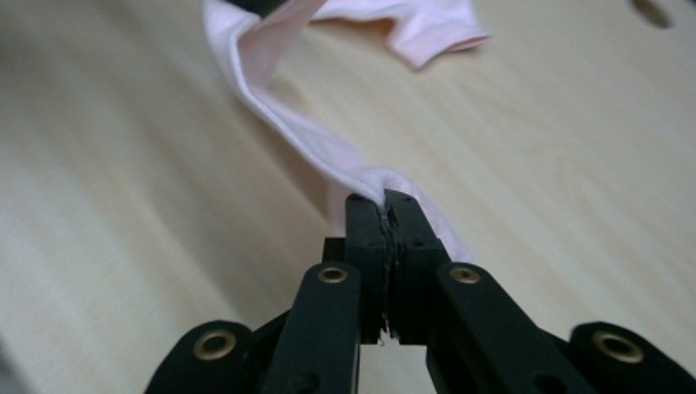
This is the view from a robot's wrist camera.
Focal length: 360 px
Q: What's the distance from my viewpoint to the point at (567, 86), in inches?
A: about 10.1 in
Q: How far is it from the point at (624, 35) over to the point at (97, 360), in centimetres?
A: about 42.7 cm
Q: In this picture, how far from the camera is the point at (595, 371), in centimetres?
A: about 5.4 cm
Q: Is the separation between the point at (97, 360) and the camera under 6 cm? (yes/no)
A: no
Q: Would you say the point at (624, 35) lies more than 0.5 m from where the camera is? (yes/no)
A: no
